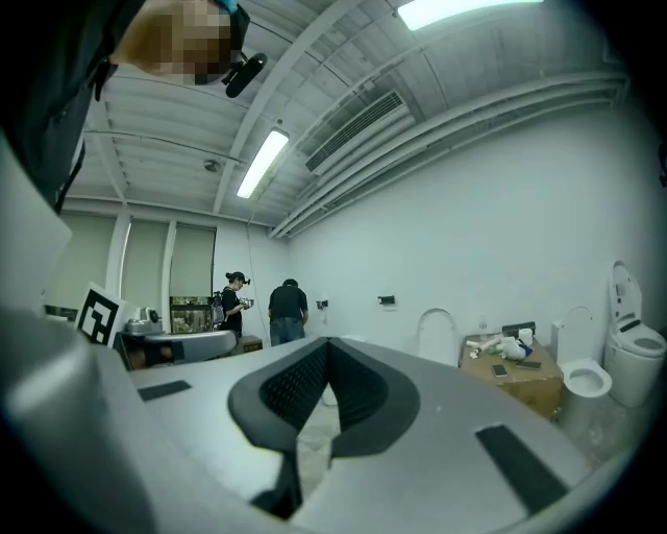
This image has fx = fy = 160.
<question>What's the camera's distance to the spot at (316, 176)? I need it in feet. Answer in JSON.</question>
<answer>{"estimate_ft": 7}</answer>
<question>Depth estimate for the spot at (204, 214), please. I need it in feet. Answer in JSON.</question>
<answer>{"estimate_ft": 8}</answer>
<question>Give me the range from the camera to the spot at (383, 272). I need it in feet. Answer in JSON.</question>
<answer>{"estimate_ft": 6}</answer>
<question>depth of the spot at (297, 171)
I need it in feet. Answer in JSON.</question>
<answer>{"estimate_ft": 7}</answer>
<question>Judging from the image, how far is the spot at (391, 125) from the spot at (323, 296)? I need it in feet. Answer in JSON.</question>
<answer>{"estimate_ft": 8}</answer>
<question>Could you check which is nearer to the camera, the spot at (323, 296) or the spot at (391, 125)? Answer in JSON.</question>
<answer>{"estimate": "spot at (391, 125)"}</answer>
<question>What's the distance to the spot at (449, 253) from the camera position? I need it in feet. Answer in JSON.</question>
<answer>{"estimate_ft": 4}</answer>
